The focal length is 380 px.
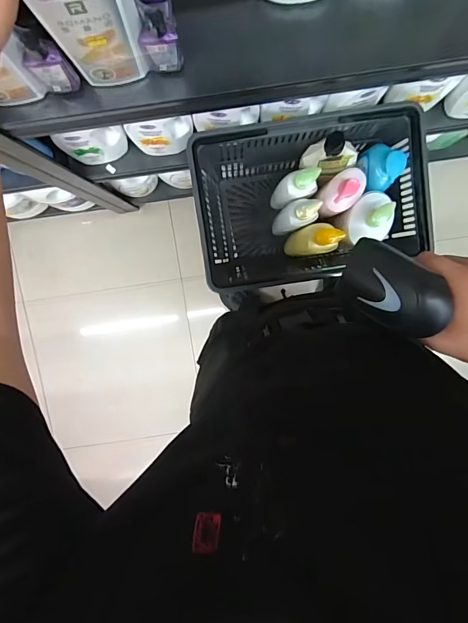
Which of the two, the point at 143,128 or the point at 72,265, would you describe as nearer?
the point at 143,128

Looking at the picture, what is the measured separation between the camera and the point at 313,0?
519 millimetres

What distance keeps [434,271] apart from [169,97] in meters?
0.471

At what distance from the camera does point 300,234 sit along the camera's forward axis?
870 millimetres

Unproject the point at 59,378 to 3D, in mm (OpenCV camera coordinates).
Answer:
(-713, 274, 1561)

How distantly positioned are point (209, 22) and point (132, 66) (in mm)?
126

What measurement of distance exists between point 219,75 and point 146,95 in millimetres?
113

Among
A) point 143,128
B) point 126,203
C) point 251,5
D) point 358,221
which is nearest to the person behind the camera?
point 251,5

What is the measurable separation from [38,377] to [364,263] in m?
1.540

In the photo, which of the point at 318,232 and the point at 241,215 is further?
the point at 241,215

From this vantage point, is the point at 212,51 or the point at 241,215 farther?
the point at 241,215

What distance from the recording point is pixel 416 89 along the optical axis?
77.5 cm

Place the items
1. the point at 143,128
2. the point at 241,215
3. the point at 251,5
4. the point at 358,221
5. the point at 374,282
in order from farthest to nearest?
the point at 241,215 → the point at 358,221 → the point at 143,128 → the point at 251,5 → the point at 374,282

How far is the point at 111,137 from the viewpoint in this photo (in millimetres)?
799

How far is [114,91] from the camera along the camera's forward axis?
560 mm

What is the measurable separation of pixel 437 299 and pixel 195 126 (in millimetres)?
677

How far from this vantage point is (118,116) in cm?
60.8

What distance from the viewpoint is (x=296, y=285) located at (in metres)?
0.715

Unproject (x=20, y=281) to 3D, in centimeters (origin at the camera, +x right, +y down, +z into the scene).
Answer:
(-83.4, -11.7, 148.8)

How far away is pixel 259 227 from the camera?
40.91 inches

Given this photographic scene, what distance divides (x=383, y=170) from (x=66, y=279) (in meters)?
1.250

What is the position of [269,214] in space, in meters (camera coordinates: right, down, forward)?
(0.095, -0.261, 1.026)

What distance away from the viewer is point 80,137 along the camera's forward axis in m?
0.745
